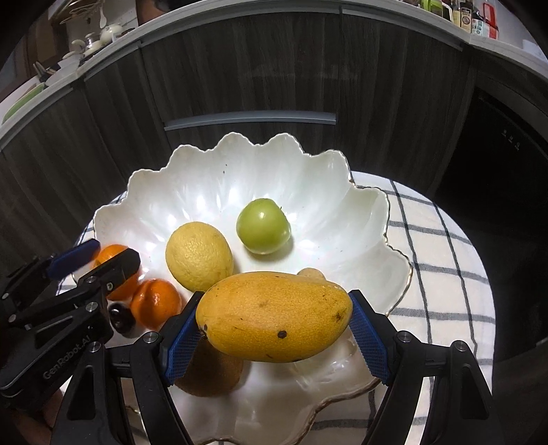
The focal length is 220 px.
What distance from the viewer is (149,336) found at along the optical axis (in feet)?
0.222

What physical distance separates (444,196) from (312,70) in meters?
0.583

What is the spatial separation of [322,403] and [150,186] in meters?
0.261

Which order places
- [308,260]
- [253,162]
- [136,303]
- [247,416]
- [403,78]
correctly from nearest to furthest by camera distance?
[247,416] → [136,303] → [308,260] → [253,162] → [403,78]

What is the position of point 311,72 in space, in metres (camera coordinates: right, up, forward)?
(0.100, 0.408, 0.478)

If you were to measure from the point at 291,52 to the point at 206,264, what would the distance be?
57.1 centimetres

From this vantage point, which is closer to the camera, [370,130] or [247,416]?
[247,416]

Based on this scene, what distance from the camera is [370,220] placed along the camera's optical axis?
0.519ft

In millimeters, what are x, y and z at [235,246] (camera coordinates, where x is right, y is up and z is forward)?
(-39, -25, 218)

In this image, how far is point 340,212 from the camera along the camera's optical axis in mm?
190

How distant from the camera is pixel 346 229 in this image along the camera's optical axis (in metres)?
0.181

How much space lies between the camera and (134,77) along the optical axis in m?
0.504

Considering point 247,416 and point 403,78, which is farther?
point 403,78

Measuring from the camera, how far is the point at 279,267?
0.642 ft

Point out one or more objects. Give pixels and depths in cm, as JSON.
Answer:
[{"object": "lemon", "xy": [198, 256], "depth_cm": 15.1}, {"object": "yellow mango", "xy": [273, 315], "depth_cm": 7.8}, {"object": "checked cloth", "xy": [430, 246], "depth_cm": 20.1}, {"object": "green fruit", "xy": [263, 225], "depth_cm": 17.3}, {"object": "white scalloped bowl", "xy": [211, 182], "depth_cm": 25.1}, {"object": "brown kiwi", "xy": [212, 371], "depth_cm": 10.6}]

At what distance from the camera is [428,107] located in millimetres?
450

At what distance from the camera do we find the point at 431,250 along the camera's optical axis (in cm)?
19.7

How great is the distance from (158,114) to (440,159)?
100.0 centimetres
